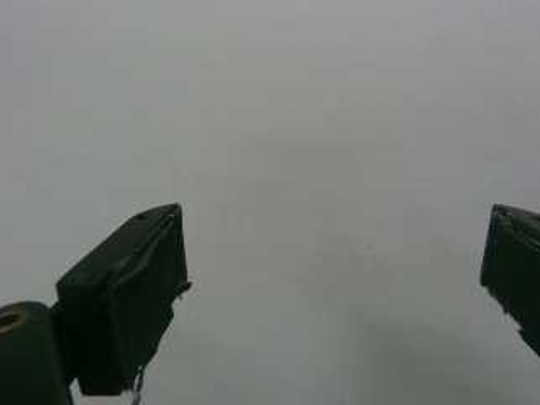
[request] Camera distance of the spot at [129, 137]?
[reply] The depth of the spot at [129, 137] is 209 millimetres.
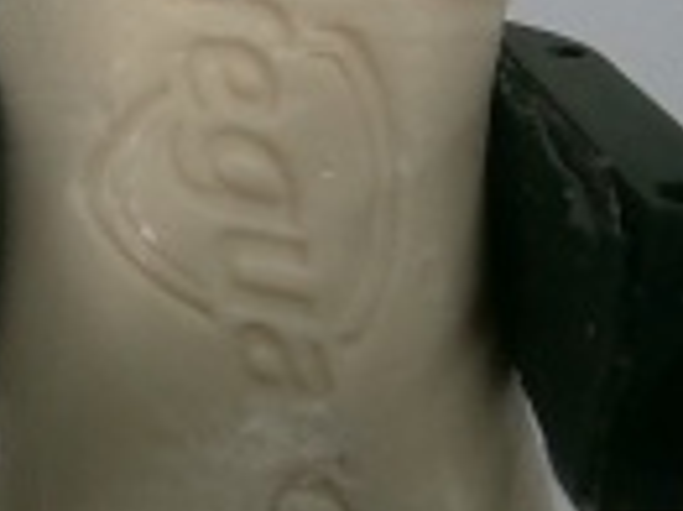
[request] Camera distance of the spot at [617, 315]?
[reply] The depth of the spot at [617, 315] is 76 millimetres.
